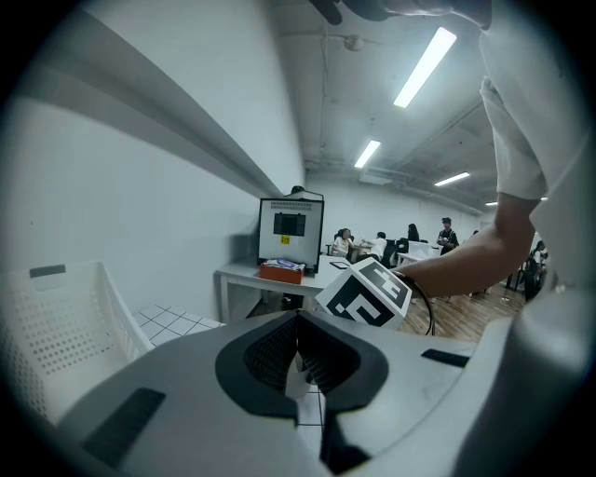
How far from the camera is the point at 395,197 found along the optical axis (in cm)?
428.8

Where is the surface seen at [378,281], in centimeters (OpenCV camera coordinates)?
(7.6, 4.0, 12.0)

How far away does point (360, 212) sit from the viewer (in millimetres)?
4457

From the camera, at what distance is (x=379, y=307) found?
10.3 cm

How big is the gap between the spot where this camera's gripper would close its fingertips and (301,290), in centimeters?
71.9

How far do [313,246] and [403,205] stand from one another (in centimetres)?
512.0

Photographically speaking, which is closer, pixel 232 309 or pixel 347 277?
pixel 347 277

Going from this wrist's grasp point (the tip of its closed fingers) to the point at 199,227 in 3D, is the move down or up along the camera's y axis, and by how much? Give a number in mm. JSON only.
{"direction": "up", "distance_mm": 117}

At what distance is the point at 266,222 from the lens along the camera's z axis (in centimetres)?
91.5

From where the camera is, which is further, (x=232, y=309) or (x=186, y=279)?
(x=232, y=309)

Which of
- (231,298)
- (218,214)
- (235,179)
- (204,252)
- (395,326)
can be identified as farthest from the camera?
(231,298)

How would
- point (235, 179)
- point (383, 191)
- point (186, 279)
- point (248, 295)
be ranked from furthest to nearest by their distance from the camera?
1. point (383, 191)
2. point (248, 295)
3. point (235, 179)
4. point (186, 279)

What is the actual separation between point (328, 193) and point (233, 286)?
4225mm

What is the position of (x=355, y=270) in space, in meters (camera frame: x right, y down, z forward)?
(0.052, 0.029, 0.122)

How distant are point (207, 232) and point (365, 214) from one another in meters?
4.707

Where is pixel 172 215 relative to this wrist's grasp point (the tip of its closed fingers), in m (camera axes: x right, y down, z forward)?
(-0.558, -0.158, 0.379)

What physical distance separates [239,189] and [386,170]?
171.49 inches

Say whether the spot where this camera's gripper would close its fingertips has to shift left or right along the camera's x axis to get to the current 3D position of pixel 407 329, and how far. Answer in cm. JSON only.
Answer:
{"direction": "right", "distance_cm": 138.4}

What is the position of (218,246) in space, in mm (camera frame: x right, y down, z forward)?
(-530, 46, 853)

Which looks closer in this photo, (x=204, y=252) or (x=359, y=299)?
(x=359, y=299)

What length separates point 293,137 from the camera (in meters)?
2.005

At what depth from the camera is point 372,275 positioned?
127 mm

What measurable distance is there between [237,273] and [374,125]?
3.520 metres

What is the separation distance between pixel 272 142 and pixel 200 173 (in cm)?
81.3

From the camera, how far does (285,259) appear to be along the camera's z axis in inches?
36.95

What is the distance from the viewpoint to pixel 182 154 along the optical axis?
467mm

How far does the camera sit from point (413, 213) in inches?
166.74
